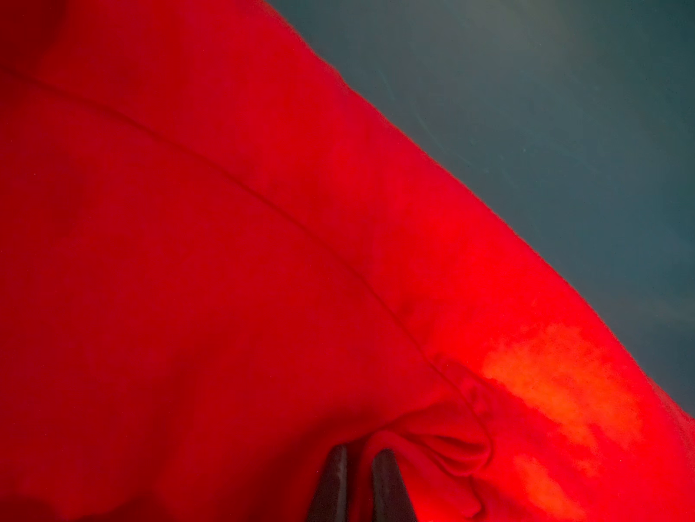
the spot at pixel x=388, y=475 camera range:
3 in
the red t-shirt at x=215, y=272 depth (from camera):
3 in
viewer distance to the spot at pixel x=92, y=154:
3 in
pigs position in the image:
not in frame
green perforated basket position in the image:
not in this picture
